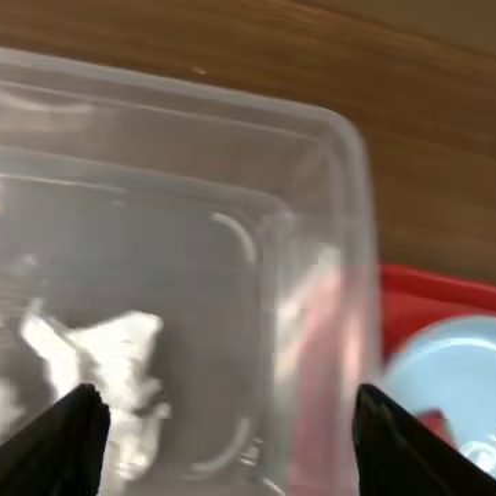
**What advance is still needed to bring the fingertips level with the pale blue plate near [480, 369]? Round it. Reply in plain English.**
The forward distance from the fingertips along the approach axis to the pale blue plate is 15 cm.

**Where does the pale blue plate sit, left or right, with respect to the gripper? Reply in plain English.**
Compared with the jaws, the pale blue plate is off to the right.

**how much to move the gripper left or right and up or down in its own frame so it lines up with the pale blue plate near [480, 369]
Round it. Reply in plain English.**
To line the gripper up with the pale blue plate near [480, 369] in its own frame, it should move 16 cm right and 12 cm down.

